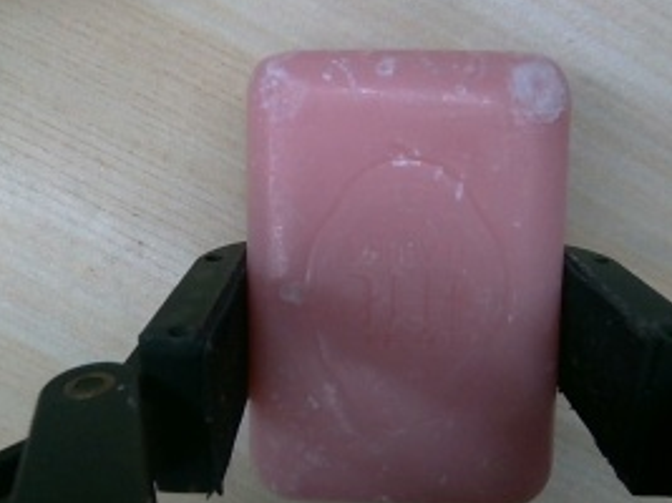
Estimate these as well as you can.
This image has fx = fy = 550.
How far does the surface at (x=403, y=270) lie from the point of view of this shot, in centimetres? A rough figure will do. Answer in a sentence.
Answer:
Seen from the camera, the surface at (x=403, y=270) lies at a depth of 8 centimetres.
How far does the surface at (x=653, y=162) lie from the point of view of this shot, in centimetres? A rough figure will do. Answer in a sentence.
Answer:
Seen from the camera, the surface at (x=653, y=162) lies at a depth of 11 centimetres.
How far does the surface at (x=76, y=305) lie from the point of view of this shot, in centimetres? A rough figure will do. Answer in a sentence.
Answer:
Seen from the camera, the surface at (x=76, y=305) lies at a depth of 13 centimetres.
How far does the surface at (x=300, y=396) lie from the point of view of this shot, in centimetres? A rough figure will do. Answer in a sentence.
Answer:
Seen from the camera, the surface at (x=300, y=396) lies at a depth of 9 centimetres.
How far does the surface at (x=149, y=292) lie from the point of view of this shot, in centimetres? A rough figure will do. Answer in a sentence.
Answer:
Seen from the camera, the surface at (x=149, y=292) lies at a depth of 13 centimetres.
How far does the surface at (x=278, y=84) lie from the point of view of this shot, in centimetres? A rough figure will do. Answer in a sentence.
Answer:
Seen from the camera, the surface at (x=278, y=84) lies at a depth of 8 centimetres.
